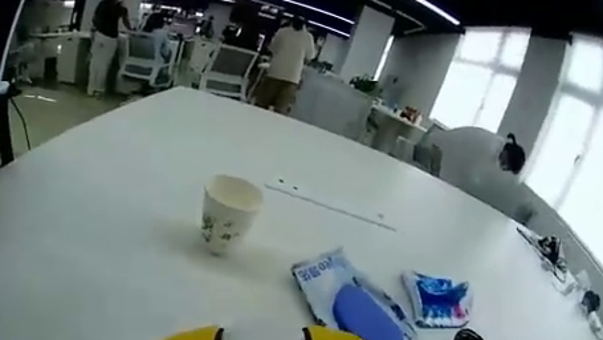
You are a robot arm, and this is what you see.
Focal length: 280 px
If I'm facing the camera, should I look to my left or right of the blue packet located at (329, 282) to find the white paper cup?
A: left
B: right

B

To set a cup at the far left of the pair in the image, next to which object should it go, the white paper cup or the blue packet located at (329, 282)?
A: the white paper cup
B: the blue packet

A

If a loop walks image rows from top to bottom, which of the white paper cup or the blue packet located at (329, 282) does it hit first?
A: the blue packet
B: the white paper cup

B

